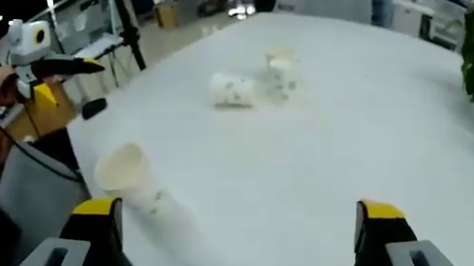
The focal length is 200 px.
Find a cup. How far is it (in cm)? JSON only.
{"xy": [229, 90], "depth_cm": 38.8}
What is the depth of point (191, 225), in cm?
23.1
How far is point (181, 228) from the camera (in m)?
0.228
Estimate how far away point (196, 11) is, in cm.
492.0
